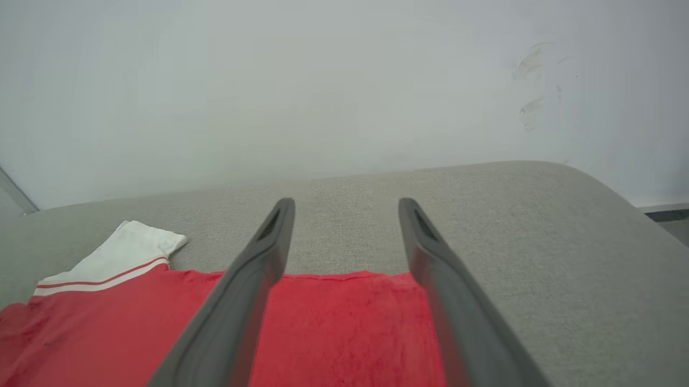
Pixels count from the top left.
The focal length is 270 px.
<question>Along the viewing direction, how far away is pixel (514, 186)?</question>
<answer>It's about 35.1 centimetres away.</answer>
<question>Less than 40 centimetres from the camera: is that where pixel (75, 87) is?</question>
<answer>no</answer>
<question>Estimate depth: pixel (267, 20).</question>
<answer>48.3 centimetres.</answer>
<question>Determine the distance from pixel (289, 114) to pixel (208, 278).</question>
<answer>Approximately 40.1 centimetres.</answer>
<question>How far would I have to move to get from pixel (75, 87) to pixel (514, 186) in a straight line?</question>
<answer>Around 89.8 centimetres.</answer>
<question>depth of pixel (205, 172)</question>
<answer>It's about 66.7 centimetres away.</answer>
